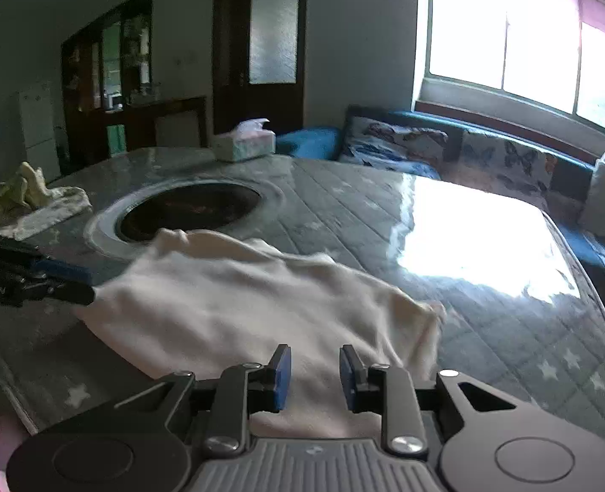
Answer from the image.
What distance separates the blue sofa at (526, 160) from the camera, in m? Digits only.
1.45

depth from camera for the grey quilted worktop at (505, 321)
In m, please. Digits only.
0.24

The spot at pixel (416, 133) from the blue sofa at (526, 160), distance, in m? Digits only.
0.69

